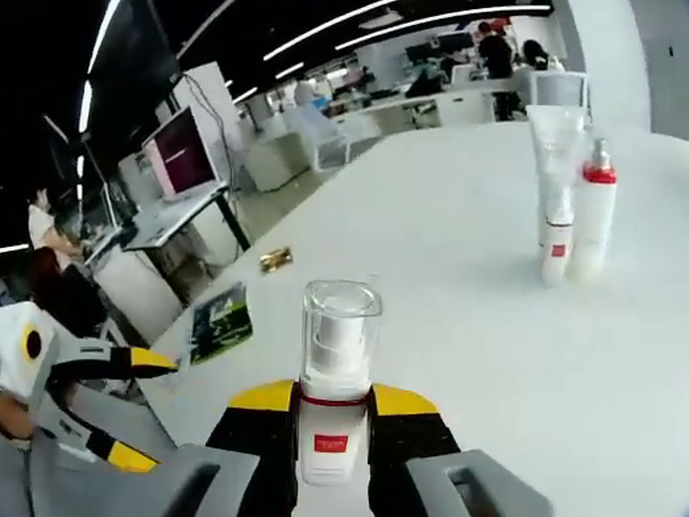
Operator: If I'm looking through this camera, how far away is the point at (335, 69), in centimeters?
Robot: About 469.4 cm.
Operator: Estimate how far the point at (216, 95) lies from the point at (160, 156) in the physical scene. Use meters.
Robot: About 4.165 m.
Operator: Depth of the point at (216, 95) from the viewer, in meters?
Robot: About 3.718 m.
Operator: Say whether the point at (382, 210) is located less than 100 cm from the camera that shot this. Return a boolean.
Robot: True
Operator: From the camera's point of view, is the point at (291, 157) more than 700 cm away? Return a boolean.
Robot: False
